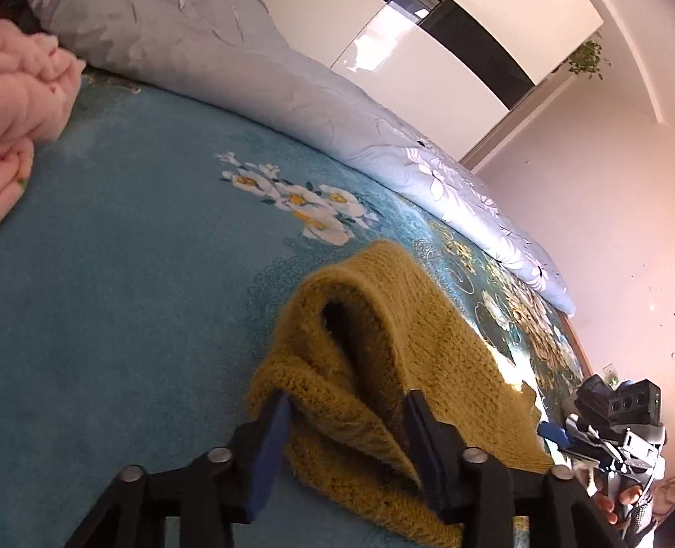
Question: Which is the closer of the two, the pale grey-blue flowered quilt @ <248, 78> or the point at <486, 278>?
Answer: pale grey-blue flowered quilt @ <248, 78>

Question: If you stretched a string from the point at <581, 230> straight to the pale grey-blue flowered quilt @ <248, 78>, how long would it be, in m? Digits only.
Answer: 2.861

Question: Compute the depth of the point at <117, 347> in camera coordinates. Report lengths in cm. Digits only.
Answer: 13.8

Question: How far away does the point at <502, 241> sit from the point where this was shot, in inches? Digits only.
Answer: 27.7

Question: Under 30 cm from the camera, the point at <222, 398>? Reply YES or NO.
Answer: YES

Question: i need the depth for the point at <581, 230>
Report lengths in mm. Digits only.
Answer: 2114

